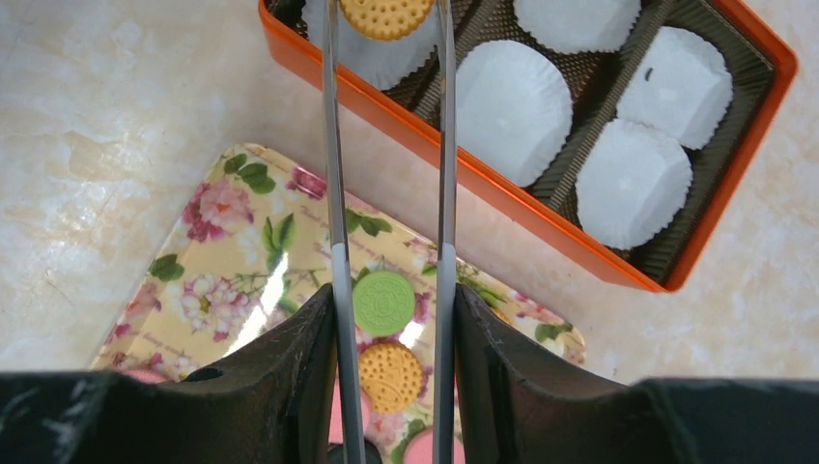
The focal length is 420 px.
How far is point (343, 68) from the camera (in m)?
0.231
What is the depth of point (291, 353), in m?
0.084
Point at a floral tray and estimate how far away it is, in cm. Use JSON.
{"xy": [234, 275], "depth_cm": 27.0}
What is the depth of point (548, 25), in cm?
30.0
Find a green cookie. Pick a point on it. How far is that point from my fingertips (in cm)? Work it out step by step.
Where the fingertips would meet: at (398, 292), depth ~ 14.9 cm
Green cookie: at (382, 294), depth ~ 28.3 cm
Forward = object depth - fingertip depth = 28.3 - 14.9 = 13.4 cm
Right of the fingertips ~ -1.4 cm
Down from the fingertips ~ 2.0 cm
Straight-line distance = sqrt(forward**2 + right**2 + down**2) = sqrt(13.4**2 + (-1.4)**2 + 2.0**2) = 13.6 cm
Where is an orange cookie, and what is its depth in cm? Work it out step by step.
Pixel: (390, 372)
Opposite edges: (390, 343), (390, 412)
Span in pixels = 412 - 343 = 69 px
Actual span ~ 4.7 cm
Distance from the camera = focal length * actual span / span in pixels = 420 * 4.7 / 69 = 28.6 cm
